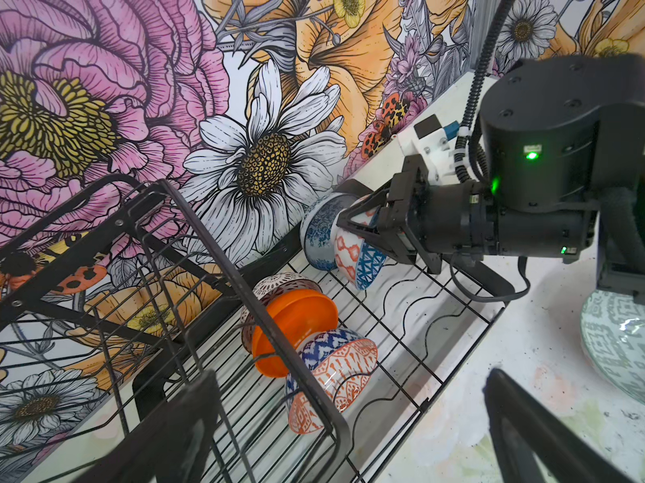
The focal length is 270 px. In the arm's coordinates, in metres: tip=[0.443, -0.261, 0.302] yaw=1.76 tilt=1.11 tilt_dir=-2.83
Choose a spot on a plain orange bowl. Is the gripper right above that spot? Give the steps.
Plain orange bowl: pixel (304, 314)
Where the gripper would land: (409, 425)
Error right in the image ≈ -0.109 m
Error up in the image ≈ 0.107 m
Image right, in the arm's axes = (cos(yaw), sin(yaw)) = (cos(1.76), sin(1.76)) = (-0.188, 0.982)
Image up, in the arm's axes = (-sin(yaw), cos(yaw)) = (-0.982, -0.188)
Move = error right · image right + error up · image up = -0.109 · (-0.188, 0.982) + 0.107 · (-0.982, -0.188) = (-0.085, -0.127) m
New position = tip + move = (0.443, -0.261) + (-0.085, -0.127) = (0.358, -0.388) m
Length of the move = √((-0.085)² + (-0.127)²) = 0.153 m
Lined up (within 0.02 m)? 0.153 ≥ 0.02, so no
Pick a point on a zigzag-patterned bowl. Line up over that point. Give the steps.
Zigzag-patterned bowl: pixel (340, 356)
Where the gripper would land: (409, 425)
Error right in the image ≈ -0.054 m
Error up in the image ≈ 0.052 m
Image right, in the arm's axes = (cos(yaw), sin(yaw)) = (cos(1.76), sin(1.76)) = (-0.188, 0.982)
Image up, in the arm's axes = (-sin(yaw), cos(yaw)) = (-0.982, -0.188)
Move = error right · image right + error up · image up = -0.054 · (-0.188, 0.982) + 0.052 · (-0.982, -0.188) = (-0.041, -0.063) m
New position = tip + move = (0.443, -0.261) + (-0.041, -0.063) = (0.402, -0.324) m
Length of the move = √((-0.041)² + (-0.063)²) = 0.075 m
Already lined up (within 0.02 m)? 0.075 ≥ 0.02, so no
